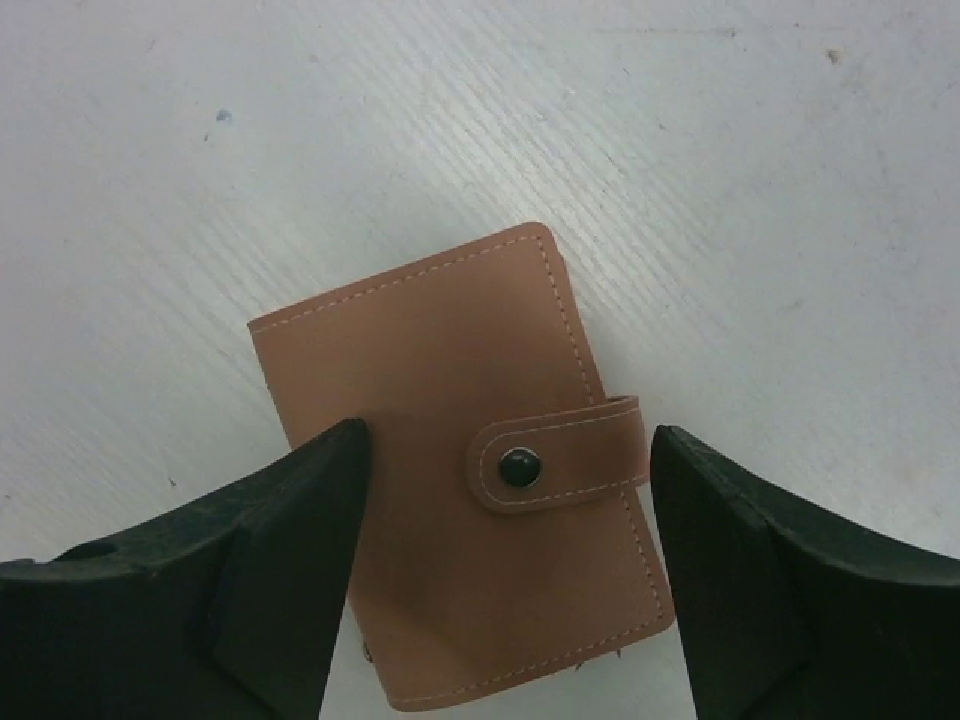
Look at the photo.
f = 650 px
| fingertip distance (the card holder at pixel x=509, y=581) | 3 centimetres |
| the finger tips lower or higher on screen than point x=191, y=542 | higher |
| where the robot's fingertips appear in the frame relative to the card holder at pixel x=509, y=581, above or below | above |
